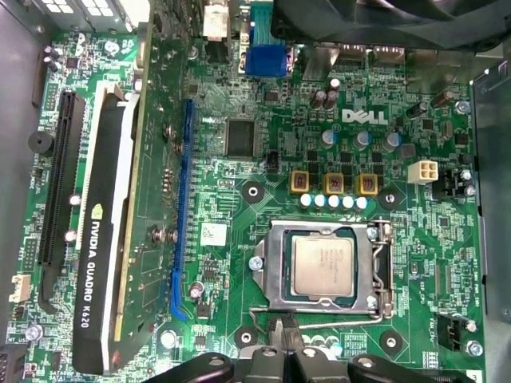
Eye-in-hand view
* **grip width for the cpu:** 32mm
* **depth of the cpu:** 162mm
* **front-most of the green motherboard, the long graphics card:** the long graphics card
